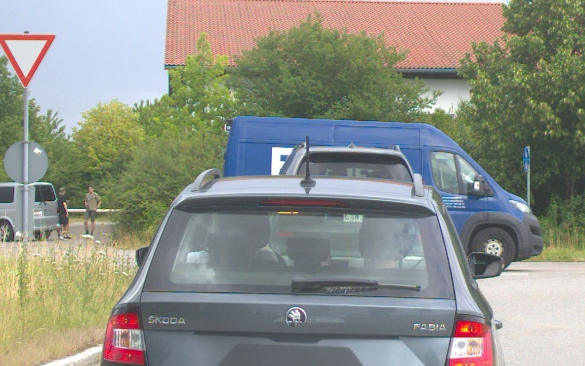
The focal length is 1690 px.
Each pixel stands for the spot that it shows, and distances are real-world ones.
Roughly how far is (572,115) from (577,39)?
2.77 m

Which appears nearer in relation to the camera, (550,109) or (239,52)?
(550,109)

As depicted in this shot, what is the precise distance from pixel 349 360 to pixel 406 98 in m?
46.7

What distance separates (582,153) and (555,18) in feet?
12.5

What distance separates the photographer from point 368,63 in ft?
172

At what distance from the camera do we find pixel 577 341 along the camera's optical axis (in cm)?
1548

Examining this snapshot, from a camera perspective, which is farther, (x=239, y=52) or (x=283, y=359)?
(x=239, y=52)

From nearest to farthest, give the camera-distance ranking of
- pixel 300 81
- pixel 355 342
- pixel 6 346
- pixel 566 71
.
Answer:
pixel 355 342 < pixel 6 346 < pixel 566 71 < pixel 300 81

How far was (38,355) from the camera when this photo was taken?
11699mm

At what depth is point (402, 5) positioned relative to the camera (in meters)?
74.4

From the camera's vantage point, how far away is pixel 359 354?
6206mm

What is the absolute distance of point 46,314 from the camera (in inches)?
560

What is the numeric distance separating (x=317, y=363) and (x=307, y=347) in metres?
0.08

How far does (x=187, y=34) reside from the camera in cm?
6644

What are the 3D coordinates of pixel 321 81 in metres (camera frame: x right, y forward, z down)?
(0.91, 52.02, -3.08)

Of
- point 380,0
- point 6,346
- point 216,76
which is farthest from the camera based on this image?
point 380,0

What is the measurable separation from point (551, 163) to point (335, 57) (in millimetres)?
9497

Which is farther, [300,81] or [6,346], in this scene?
[300,81]

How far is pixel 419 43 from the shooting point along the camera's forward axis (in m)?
66.0

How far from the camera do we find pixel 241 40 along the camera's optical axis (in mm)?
65874

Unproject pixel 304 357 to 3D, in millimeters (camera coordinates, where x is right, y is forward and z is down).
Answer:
(44, 6129, 625)

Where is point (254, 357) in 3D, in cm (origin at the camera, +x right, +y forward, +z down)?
(-14, 615, 63)

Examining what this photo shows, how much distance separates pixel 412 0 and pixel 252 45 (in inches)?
514
